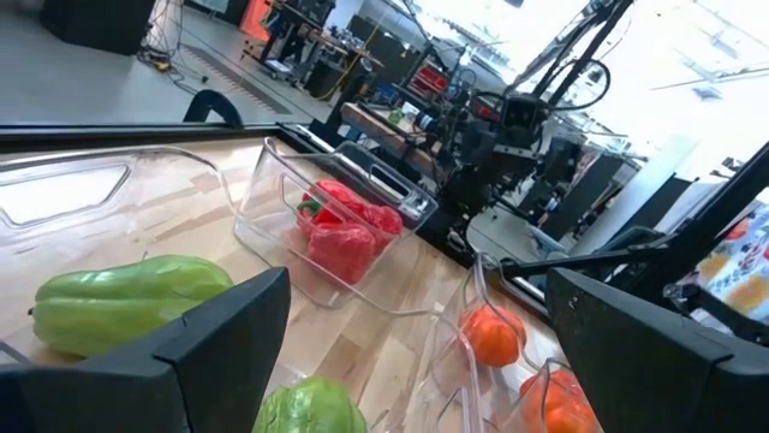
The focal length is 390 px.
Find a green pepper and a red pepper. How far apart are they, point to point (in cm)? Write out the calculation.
Green pepper: at (100, 307), depth ≈ 20.4 cm
Red pepper: at (340, 245), depth ≈ 41.9 cm
Offset in the image plane ≈ 10.4 cm
Depth offset = 41.9 − 20.4 = 21.5 cm
Total distance = √(offset in the image plane² + depth offset²) = √(10.4² + 21.5²) = 23.9 cm
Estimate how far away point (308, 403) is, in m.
0.208
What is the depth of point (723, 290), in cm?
258.5
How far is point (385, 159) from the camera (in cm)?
178.9
